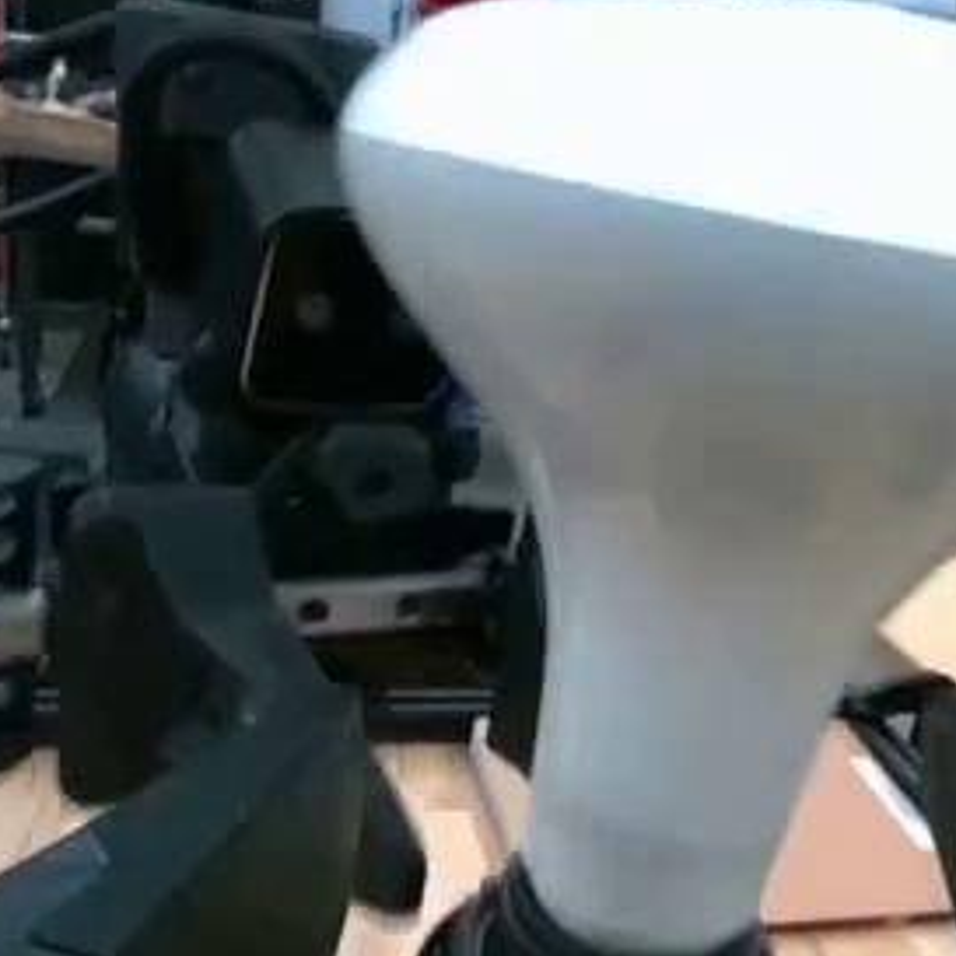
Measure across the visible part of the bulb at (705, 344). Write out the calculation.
Physical size: about 7.0 cm
Opposite edges: (394, 51), (936, 563)
Apparent size = sqrt((936 - 394)^2 + (563 - 51)^2) = 746 px
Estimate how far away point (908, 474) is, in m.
0.10
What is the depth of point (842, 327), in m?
0.09
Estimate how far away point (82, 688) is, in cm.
20.4
